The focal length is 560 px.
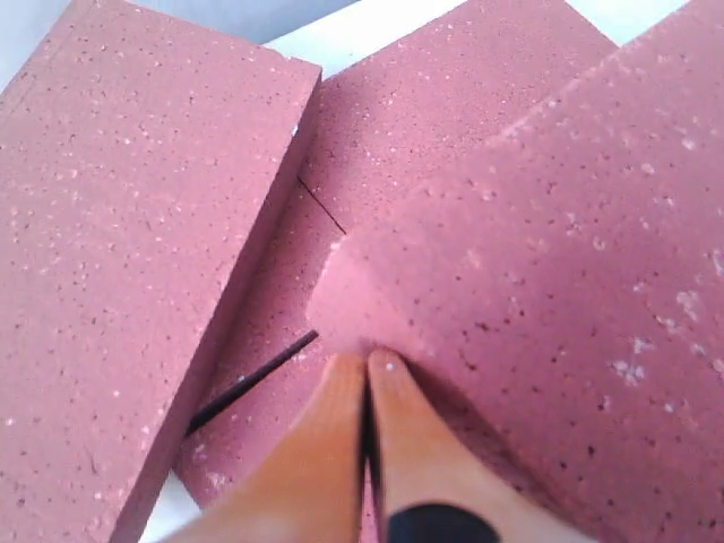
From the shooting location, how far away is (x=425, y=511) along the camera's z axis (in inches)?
2.48

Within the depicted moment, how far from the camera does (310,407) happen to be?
91 millimetres

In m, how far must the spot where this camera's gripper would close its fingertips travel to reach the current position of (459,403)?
0.024

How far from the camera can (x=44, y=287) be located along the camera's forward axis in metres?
0.199

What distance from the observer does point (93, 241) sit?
209mm

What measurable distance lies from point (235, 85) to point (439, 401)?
0.187 meters

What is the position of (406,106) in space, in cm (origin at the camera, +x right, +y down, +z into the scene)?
(2.6, -7.8, 31.2)

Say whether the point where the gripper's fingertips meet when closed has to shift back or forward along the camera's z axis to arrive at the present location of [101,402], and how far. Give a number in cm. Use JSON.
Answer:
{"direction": "forward", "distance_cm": 6.6}

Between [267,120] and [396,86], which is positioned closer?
[267,120]

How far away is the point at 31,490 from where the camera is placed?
17.2 centimetres

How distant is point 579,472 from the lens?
9.7 centimetres

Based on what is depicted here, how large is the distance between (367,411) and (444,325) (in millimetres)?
21

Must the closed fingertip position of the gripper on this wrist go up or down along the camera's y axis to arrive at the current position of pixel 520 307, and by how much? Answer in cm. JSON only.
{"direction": "up", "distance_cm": 2.0}

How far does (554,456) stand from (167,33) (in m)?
0.240

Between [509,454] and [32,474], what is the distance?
5.99 inches

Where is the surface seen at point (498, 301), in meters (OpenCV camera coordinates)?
(0.026, 0.011, 0.106)

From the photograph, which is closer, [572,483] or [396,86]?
[572,483]

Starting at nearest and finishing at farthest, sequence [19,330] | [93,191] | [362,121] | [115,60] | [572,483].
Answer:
1. [572,483]
2. [19,330]
3. [93,191]
4. [115,60]
5. [362,121]

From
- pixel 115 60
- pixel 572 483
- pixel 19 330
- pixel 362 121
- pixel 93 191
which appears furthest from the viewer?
pixel 362 121

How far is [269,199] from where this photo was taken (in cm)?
23.5

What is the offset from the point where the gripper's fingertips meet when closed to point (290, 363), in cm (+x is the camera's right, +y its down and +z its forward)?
(-3.3, 2.0, 12.9)

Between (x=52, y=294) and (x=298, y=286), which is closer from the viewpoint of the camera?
(x=52, y=294)

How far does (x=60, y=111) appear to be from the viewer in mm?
230

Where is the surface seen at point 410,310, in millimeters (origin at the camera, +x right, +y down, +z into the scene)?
(9, 12, 105)

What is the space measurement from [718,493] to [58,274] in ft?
0.665

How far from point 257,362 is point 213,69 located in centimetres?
13.2

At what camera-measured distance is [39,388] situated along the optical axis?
0.185m
